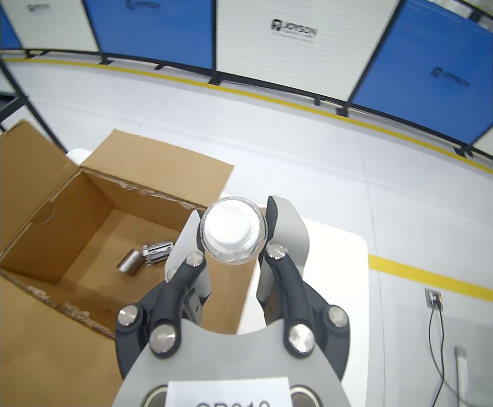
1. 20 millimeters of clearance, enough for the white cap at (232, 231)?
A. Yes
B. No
B. No
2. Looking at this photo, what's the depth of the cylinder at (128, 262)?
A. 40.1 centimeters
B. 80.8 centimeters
A. 40.1 centimeters
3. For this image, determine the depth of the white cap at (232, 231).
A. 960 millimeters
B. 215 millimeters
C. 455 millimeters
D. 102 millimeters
D. 102 millimeters
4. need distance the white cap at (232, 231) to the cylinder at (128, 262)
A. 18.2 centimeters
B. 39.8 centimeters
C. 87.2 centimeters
B. 39.8 centimeters
